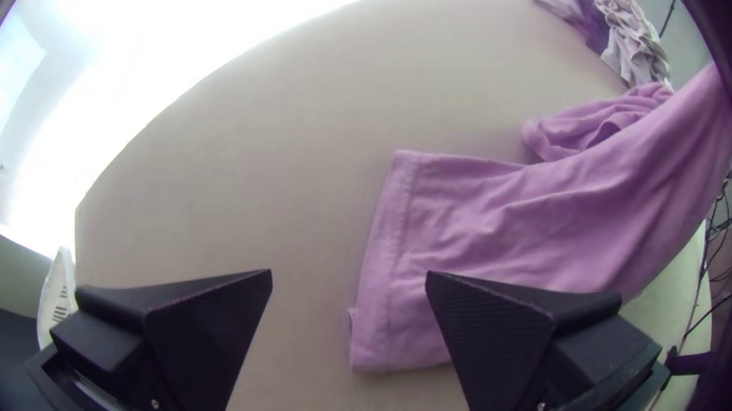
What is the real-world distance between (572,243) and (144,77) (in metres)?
0.627

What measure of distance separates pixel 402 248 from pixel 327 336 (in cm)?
8.3

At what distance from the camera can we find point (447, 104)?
23.1 centimetres

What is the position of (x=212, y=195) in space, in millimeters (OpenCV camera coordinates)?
(-130, -14, 229)

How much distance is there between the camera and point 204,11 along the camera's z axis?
1.024ft

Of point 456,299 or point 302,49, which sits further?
point 302,49

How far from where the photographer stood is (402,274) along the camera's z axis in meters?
0.154

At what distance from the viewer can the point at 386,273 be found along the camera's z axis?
16.1cm

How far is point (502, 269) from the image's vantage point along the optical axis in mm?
143

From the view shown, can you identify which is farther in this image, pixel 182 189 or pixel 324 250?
pixel 182 189

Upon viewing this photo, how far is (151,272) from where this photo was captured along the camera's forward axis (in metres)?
0.209

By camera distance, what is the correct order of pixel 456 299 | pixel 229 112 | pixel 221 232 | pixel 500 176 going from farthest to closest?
pixel 229 112, pixel 221 232, pixel 500 176, pixel 456 299

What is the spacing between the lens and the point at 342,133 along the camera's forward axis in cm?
23.2

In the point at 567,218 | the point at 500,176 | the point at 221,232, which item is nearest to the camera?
the point at 567,218

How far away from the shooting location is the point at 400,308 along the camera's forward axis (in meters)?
0.142

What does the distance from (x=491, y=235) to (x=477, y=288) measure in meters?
0.093

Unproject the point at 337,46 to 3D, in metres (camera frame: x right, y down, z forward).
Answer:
(-0.013, -0.209, 0.287)

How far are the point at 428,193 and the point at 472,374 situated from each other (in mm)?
127

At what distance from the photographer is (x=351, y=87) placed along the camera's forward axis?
253 mm

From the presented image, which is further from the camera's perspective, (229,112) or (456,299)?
(229,112)

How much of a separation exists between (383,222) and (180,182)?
0.219 metres

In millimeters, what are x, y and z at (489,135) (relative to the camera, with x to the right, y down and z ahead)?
(132, -71, 213)

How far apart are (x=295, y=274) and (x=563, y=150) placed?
250 millimetres
